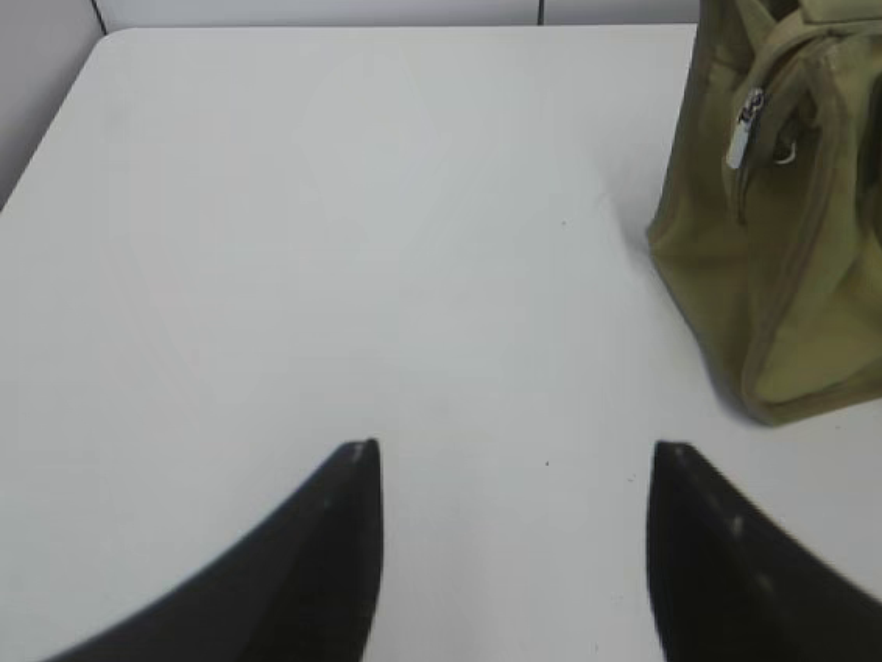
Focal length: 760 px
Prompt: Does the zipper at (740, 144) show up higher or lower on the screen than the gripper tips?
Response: higher

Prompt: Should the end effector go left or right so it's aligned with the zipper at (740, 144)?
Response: right

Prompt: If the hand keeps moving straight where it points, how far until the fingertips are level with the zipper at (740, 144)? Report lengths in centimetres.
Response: roughly 26 centimetres

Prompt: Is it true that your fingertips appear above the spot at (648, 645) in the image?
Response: yes

